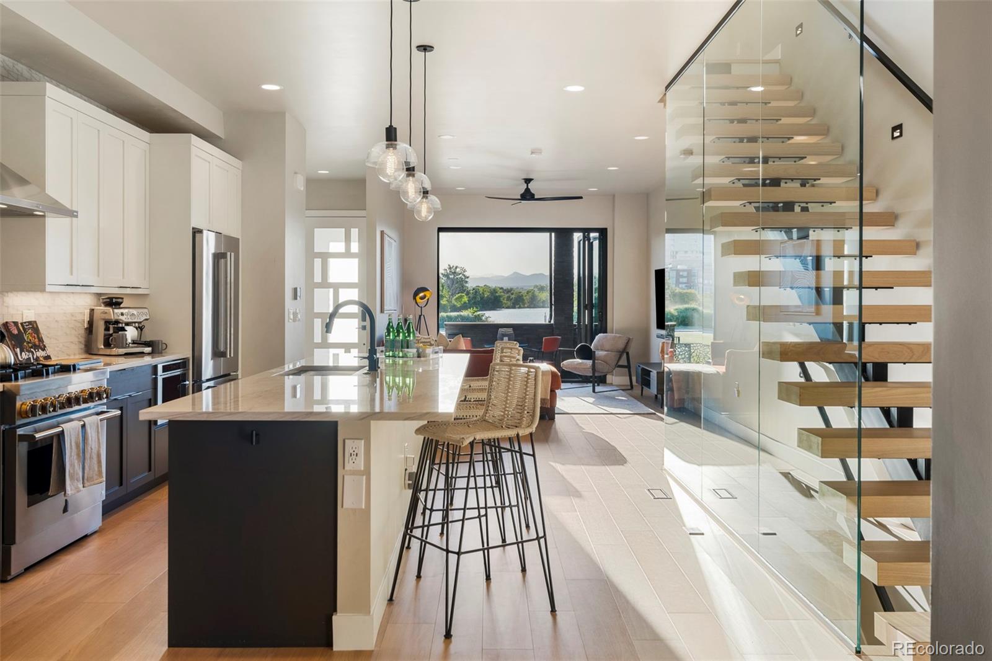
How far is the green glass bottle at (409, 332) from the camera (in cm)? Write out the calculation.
Edges: (410, 316), (409, 349)
True size: about 21.7 cm
Size in the image = sqrt((410 - 409)^2 + (349 - 316)^2) = 33 px
Focal length: about 660 px
Distance from the camera = focal length * true size / size in the image = 660 * 21.7 / 33 = 434.0 cm
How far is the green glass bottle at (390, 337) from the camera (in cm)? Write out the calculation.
Edges: (390, 316), (388, 357)
True size: about 26.0 cm
Size in the image = sqrt((390 - 388)^2 + (357 - 316)^2) = 41 px
Distance from the camera = focal length * true size / size in the image = 660 * 26.0 / 41 = 418.5 cm
